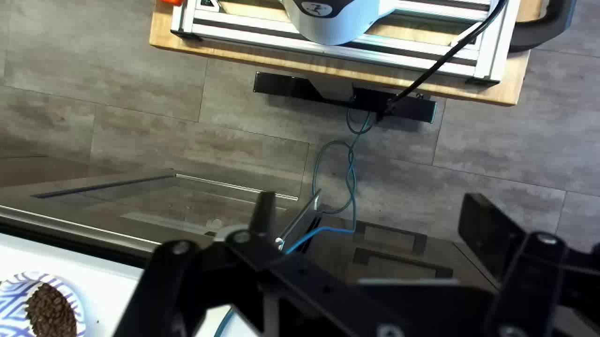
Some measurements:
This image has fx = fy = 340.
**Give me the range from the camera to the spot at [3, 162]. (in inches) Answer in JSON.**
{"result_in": 49.7}

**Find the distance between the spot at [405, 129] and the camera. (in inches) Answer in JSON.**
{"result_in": 48.2}

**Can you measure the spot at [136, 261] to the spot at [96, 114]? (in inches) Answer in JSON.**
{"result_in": 44.6}

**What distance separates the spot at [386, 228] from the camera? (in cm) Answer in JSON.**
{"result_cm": 110.0}

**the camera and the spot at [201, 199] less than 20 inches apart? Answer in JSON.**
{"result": false}

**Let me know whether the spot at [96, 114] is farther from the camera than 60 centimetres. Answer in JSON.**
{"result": true}

